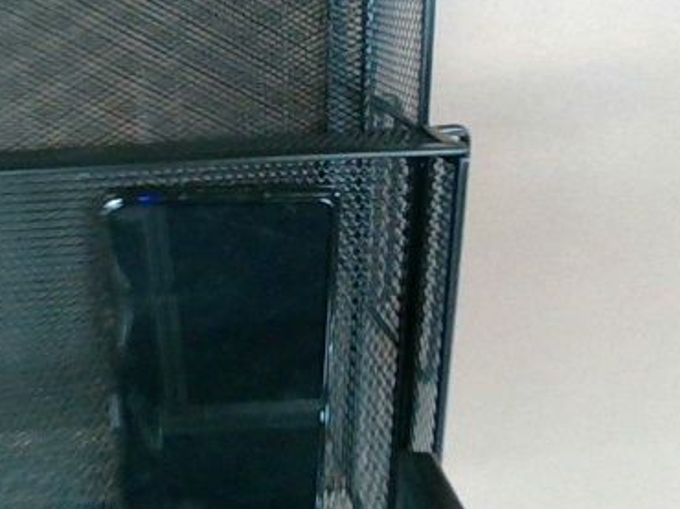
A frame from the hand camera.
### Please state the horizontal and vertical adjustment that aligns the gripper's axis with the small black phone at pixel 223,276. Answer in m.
right by 0.006 metres, then up by 0.033 metres

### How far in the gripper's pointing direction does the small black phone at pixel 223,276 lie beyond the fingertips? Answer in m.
~0.060 metres

